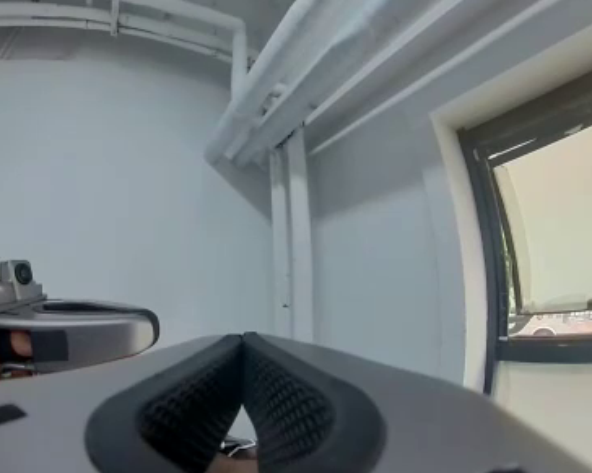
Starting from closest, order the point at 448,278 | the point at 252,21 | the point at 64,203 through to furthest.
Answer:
the point at 448,278
the point at 64,203
the point at 252,21

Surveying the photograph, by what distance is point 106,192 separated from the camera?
1088 mm

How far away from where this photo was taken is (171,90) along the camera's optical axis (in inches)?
54.81

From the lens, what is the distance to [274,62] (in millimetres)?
765

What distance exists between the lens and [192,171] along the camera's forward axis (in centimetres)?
141.8

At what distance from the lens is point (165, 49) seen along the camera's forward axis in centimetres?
138.7

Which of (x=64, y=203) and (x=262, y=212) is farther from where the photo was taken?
(x=262, y=212)

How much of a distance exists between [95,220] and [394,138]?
153.9 cm

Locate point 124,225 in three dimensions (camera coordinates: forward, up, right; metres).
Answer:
(1.134, 0.052, -0.934)

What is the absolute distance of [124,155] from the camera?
3.829 feet

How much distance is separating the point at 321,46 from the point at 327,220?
0.845 m

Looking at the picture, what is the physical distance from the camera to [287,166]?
1.331 m

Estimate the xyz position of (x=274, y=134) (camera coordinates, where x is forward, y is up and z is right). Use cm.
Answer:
(122.9, 53.8, -10.1)

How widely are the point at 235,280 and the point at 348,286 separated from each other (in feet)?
2.249

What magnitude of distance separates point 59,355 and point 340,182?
129.5cm

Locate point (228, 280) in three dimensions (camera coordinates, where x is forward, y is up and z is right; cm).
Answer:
(146.3, -27.6, -40.7)

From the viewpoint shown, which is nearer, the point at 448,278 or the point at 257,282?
the point at 448,278

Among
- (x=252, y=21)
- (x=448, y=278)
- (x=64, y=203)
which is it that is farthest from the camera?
(x=252, y=21)

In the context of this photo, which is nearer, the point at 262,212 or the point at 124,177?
the point at 124,177

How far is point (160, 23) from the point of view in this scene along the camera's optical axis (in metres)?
1.054

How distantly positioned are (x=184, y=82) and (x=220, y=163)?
0.700 metres

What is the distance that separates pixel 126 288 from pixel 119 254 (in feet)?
0.630

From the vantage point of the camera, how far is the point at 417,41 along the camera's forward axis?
2.523 feet
